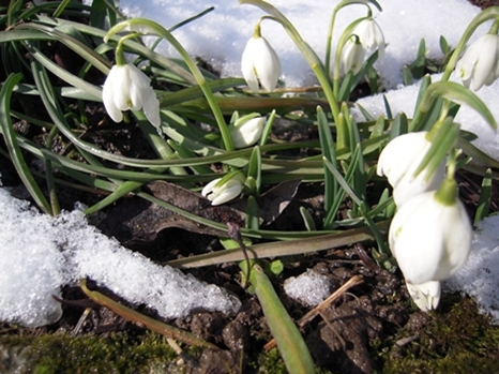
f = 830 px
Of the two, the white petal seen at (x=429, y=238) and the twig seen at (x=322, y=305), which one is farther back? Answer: the twig
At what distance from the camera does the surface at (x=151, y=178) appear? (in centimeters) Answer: Looks like 34.0 cm.
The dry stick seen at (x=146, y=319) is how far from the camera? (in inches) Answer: 11.9 in.
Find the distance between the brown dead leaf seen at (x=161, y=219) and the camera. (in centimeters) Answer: Somewhere near 34.4 cm.
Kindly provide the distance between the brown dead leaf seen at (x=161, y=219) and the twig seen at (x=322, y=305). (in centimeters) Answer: The distance is about 7.8 cm.
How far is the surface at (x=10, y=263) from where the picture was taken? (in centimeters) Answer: Its depth is about 31.4 cm.
